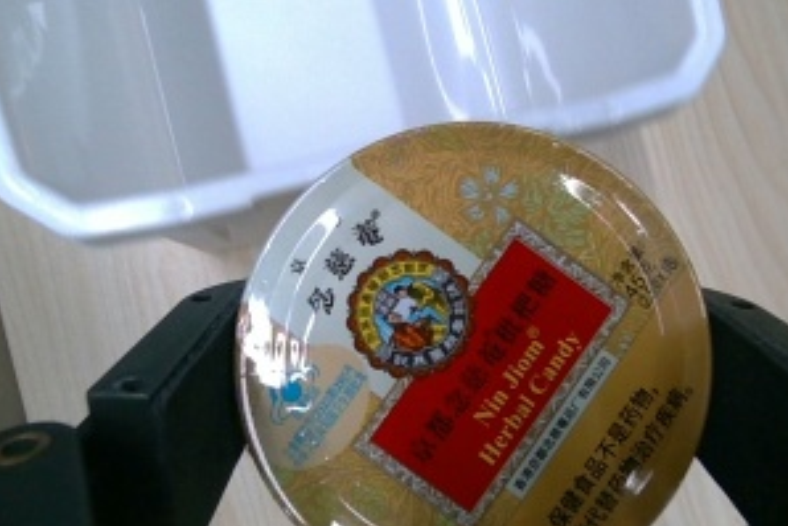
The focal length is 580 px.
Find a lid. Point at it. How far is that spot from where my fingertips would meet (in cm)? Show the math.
Where the fingertips would meet: at (449, 305), depth ≈ 11.2 cm
Lid: at (472, 329), depth ≈ 8.0 cm
Ahead = object depth - fingertip depth = 8.0 - 11.2 = -3.2 cm
Right of the fingertips ≈ 0.1 cm
Down from the fingertips ≈ 0.1 cm
Straight-line distance = sqrt(ahead^2 + right^2 + down^2) = sqrt((-3.2)^2 + 0.1^2 + 0.1^2) = 3.2 cm
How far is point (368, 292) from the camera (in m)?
0.080
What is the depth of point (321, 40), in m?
0.267
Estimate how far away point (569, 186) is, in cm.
8.1
